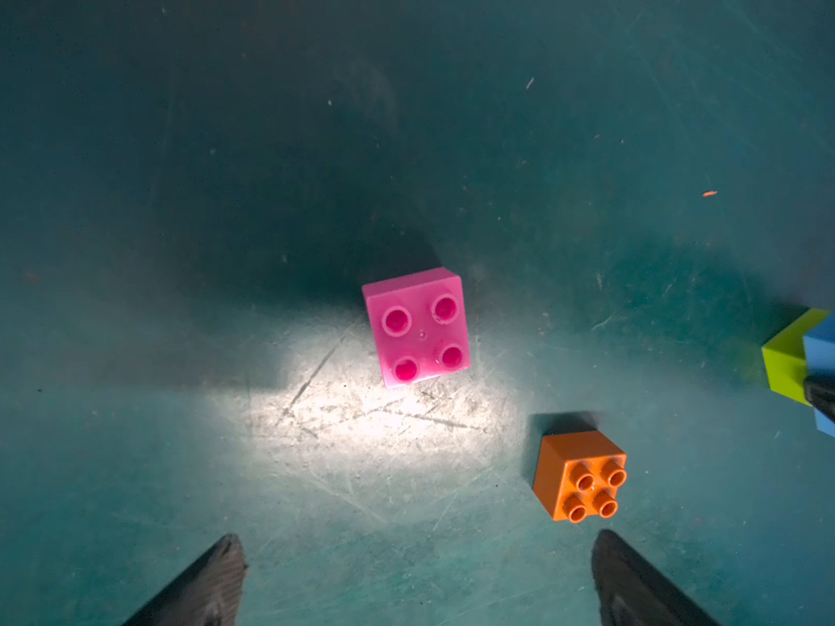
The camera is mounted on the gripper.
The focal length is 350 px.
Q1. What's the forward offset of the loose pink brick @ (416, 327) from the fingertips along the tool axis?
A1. 39 mm.

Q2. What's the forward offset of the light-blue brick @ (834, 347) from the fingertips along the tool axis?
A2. 67 mm.

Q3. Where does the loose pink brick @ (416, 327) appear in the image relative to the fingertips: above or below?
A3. Above.

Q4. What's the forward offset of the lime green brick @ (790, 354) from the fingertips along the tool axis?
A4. 83 mm.

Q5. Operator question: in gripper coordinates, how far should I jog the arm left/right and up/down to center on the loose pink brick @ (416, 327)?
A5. Left 1 mm and up 37 mm.

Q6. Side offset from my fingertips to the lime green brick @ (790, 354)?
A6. Right 179 mm.

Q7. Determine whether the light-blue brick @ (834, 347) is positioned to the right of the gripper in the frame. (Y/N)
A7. Y.

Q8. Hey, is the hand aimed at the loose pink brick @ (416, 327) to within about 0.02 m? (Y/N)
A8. N.

